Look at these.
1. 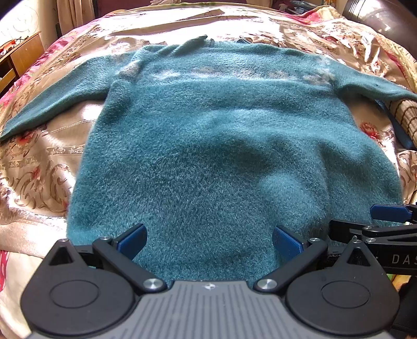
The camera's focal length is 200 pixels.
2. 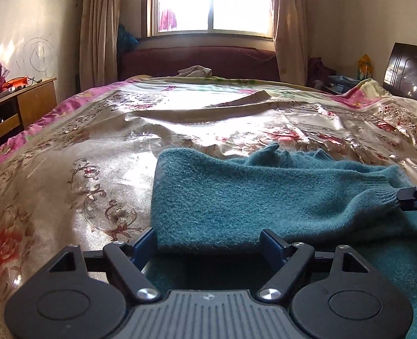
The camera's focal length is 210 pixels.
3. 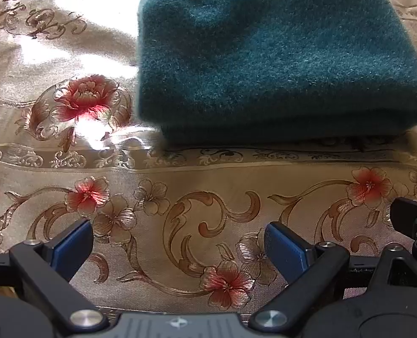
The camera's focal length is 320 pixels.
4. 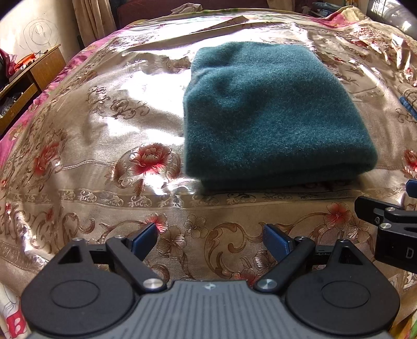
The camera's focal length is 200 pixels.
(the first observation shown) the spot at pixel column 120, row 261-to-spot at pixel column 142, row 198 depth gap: 114 millimetres
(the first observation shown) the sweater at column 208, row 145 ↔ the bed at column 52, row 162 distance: 210 millimetres
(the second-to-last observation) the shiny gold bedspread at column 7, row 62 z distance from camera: 256 millimetres
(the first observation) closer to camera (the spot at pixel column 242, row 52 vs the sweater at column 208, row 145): the sweater at column 208, row 145
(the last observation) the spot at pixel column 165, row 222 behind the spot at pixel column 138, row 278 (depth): 125 millimetres
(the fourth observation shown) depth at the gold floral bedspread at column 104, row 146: 250 millimetres
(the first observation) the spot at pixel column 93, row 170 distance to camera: 189 millimetres
